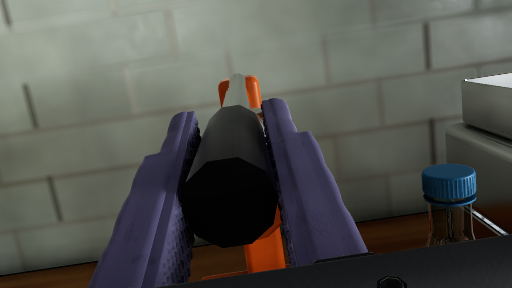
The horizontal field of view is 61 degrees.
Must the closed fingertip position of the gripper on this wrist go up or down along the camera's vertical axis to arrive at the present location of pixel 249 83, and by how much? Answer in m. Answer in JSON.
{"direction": "up", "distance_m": 0.056}

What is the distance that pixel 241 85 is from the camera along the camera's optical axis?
366 millimetres

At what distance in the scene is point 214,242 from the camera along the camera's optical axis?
136mm

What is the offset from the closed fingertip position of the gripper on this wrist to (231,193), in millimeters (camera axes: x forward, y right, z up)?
(-76, 4, -22)

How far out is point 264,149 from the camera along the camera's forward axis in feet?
0.551

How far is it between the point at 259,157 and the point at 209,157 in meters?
0.018

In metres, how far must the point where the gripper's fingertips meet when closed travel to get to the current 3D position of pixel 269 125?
0.039

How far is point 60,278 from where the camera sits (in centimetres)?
66.7

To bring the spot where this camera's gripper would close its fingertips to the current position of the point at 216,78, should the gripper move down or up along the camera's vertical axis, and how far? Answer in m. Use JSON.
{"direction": "up", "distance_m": 0.091}

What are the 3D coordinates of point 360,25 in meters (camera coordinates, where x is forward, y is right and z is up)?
(0.640, 0.154, 0.174)

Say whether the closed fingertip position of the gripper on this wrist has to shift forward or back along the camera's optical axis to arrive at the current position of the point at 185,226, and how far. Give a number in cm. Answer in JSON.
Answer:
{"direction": "back", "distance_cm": 6.9}

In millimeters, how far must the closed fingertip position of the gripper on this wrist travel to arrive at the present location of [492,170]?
317

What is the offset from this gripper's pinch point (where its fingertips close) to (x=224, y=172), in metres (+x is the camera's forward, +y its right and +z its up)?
(-0.077, 0.002, -0.016)

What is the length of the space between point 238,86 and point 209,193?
0.226 m

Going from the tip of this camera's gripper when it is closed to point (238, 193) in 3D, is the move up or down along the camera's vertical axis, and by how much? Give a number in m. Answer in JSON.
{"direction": "down", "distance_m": 0.022}

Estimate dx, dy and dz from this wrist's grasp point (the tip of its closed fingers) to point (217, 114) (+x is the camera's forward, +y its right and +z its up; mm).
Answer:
(7, -8, 7)

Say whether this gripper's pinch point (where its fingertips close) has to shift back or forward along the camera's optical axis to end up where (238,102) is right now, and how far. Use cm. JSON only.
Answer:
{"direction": "forward", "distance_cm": 5.9}

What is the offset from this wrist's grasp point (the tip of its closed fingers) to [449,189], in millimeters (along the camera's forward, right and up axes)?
(70, 135, -36)

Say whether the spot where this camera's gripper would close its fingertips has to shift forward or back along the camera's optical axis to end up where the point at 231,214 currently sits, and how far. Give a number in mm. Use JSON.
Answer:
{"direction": "back", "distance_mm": 74}
